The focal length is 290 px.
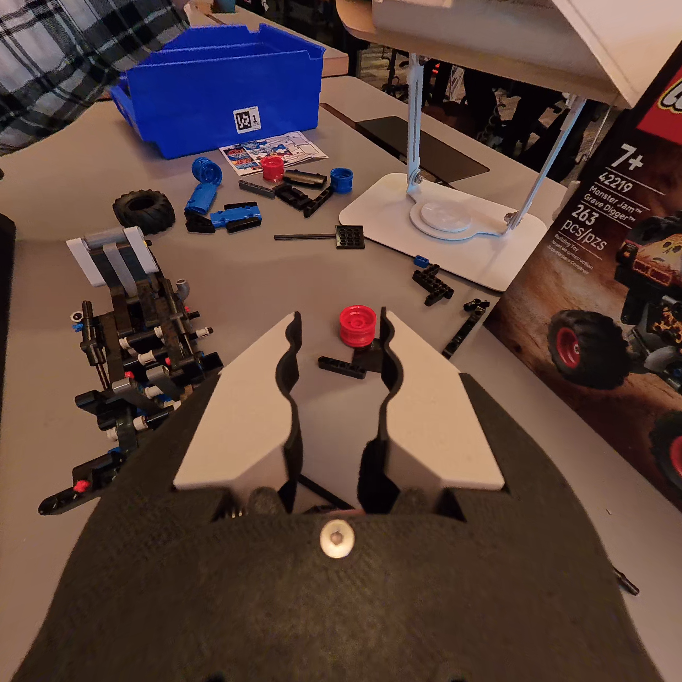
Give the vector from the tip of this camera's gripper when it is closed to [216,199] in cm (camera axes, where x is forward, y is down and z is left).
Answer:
(21.8, -16.8, 16.2)

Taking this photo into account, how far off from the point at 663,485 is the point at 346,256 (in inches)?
11.92

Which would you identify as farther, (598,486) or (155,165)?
(155,165)

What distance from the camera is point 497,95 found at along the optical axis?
2100 mm

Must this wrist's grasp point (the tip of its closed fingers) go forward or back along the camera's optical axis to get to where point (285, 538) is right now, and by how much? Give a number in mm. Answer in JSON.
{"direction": "back", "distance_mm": 103}

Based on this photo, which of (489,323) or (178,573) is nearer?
(178,573)

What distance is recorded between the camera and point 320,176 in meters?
0.392

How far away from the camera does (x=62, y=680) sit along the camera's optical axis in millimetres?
36

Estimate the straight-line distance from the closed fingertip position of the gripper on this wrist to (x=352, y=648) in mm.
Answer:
127

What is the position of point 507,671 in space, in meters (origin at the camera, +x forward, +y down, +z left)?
(0.037, 0.043, -0.021)

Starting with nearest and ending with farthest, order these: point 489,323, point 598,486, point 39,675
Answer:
point 39,675 < point 598,486 < point 489,323

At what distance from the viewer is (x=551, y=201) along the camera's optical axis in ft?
1.321

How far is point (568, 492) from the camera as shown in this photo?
0.061 meters

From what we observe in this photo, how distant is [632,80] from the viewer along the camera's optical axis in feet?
0.493

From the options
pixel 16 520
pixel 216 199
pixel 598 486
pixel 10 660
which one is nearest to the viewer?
pixel 10 660

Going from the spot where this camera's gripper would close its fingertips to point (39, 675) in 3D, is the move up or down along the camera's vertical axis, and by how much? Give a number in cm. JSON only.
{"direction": "down", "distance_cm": 6.0}

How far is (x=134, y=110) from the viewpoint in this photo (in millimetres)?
360

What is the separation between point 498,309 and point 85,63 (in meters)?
0.350

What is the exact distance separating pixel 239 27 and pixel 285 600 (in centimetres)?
78.1

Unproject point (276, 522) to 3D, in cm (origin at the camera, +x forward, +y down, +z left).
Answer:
(5.1, 3.3, 1.2)

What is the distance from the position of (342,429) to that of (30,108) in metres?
0.313

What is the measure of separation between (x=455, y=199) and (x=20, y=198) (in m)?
0.544

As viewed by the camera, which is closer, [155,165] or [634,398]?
[634,398]

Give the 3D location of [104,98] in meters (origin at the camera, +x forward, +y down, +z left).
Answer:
(0.546, -0.463, 0.452)

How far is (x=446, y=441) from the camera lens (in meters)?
0.071

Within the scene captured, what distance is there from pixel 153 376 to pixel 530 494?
16.9 cm

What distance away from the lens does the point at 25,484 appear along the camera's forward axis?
17.5 centimetres
